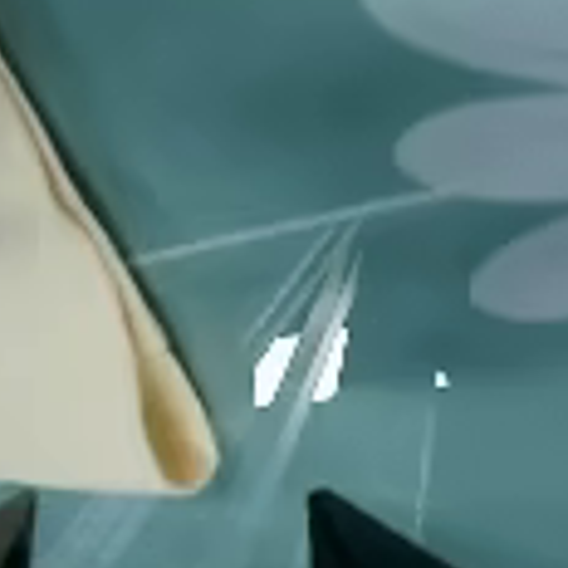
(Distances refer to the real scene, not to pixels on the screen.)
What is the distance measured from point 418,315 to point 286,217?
25 millimetres

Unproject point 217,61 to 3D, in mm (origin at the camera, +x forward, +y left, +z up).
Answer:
(159, 9, 31)

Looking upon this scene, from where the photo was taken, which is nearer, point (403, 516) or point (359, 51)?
point (359, 51)

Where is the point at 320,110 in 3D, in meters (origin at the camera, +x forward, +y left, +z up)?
(0.157, -0.005, 0.024)

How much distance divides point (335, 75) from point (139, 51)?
0.030 m

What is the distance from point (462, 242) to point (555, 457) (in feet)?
0.137

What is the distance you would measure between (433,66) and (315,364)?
6.2cm

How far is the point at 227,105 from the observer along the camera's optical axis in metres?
0.163

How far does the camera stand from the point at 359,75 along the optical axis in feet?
0.497

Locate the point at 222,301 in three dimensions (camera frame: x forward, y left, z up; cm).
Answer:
(18.9, 1.0, -0.3)

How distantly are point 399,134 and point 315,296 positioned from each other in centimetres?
3.5

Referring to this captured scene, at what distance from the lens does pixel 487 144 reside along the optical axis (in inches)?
5.91

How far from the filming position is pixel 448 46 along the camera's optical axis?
0.143 metres

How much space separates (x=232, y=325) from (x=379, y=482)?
3.9cm

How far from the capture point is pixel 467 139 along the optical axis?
15.1 cm

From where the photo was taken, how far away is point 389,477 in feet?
0.658

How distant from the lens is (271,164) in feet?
0.547

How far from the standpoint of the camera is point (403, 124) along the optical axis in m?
0.153

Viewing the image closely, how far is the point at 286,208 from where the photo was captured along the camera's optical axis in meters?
0.171
